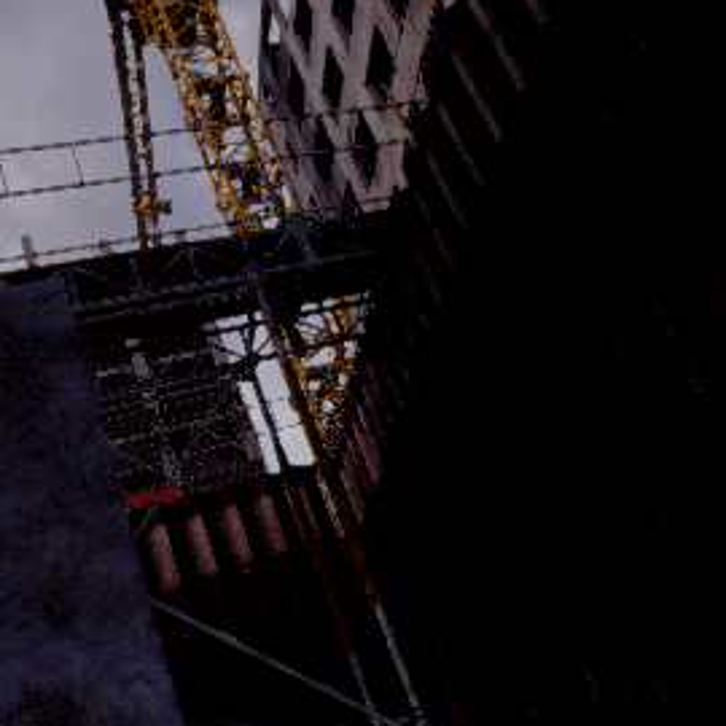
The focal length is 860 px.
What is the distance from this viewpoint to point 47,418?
2.60 meters

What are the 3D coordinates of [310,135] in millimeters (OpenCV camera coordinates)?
(-2362, -10935, 42607)

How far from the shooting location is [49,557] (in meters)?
2.38

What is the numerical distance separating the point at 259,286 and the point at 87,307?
139 centimetres

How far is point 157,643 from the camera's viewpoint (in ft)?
7.52

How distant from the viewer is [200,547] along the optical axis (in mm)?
12153

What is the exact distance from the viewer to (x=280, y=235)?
8199 mm

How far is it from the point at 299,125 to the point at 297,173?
3.14m

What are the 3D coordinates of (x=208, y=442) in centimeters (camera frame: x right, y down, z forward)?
(-797, 423, 4630)

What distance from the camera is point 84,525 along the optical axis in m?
2.44

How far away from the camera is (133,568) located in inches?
94.2

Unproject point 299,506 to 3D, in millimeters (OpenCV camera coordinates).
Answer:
(-571, 1365, 8179)

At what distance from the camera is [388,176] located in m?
34.2

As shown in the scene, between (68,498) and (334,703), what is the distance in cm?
967

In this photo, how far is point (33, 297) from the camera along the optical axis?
281 centimetres
